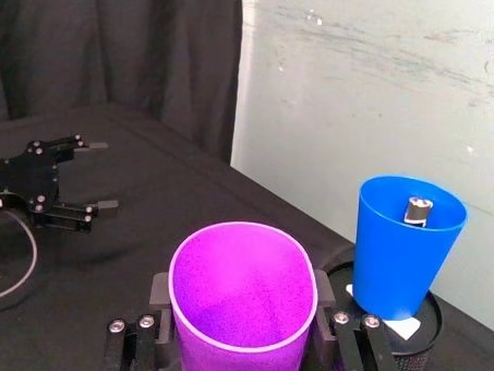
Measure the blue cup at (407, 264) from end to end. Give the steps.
Real size ≈ 9.2 cm
Edge pixels: (403, 318), (415, 179)
Size in the image = √((415 - 403)² + (318 - 179)²) = 140 px
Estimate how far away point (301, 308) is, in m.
0.156
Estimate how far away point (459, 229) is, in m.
0.243
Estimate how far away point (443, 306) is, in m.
0.429
